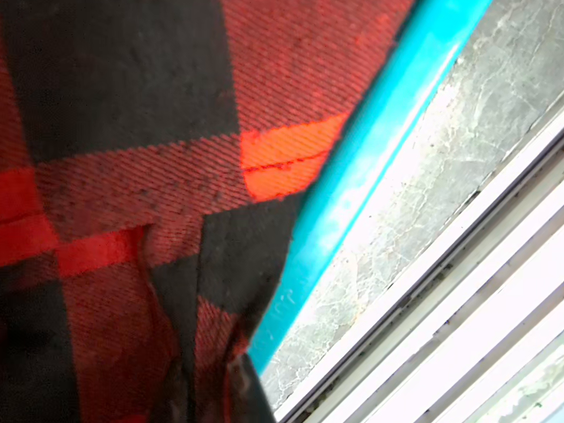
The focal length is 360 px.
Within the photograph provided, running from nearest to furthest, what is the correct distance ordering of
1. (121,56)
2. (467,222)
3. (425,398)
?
(121,56) → (467,222) → (425,398)

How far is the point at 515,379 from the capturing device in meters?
0.246

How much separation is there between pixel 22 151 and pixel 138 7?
0.032m

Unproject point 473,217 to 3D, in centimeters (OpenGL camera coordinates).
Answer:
(10.2, -0.1, -22.5)

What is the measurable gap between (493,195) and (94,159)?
0.716 ft

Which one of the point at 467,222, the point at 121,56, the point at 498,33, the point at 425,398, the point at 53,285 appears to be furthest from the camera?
the point at 425,398

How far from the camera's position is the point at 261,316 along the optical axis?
8.9cm

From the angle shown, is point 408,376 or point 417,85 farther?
point 408,376

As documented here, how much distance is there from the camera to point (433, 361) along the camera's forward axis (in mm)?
243

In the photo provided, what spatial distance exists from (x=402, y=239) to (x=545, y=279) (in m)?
0.080

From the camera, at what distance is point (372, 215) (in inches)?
8.34

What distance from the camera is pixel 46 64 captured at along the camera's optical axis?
0.054 m

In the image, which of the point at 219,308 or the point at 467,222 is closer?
the point at 219,308

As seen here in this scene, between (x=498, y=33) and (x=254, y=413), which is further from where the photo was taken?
(x=498, y=33)

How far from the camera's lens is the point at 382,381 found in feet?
0.803

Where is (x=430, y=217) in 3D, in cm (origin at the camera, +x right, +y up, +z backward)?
(7.8, -0.1, -21.7)

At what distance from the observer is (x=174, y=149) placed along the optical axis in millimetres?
64

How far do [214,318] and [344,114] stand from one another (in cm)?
5.0

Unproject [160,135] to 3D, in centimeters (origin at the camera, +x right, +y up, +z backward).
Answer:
(-2.2, 1.3, -6.2)

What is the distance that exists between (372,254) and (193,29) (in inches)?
7.07

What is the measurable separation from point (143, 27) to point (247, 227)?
0.139ft

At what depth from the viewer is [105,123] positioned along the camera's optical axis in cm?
5.8

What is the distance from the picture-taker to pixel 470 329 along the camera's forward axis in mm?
239
